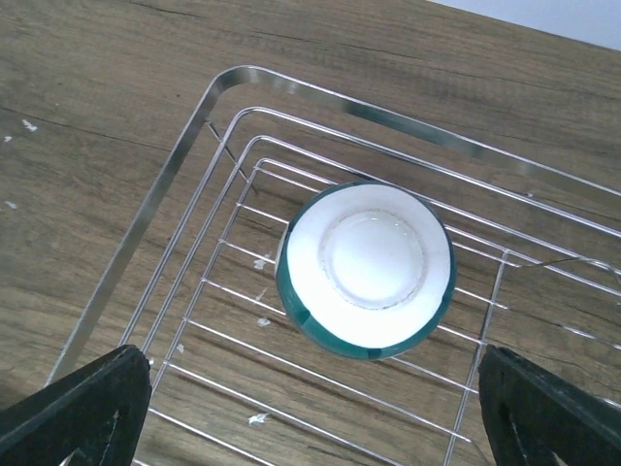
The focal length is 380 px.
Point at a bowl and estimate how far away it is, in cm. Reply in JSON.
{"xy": [367, 264], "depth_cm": 20.2}
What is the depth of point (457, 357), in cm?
27.8
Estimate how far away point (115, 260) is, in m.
0.18
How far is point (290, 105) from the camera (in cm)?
32.9
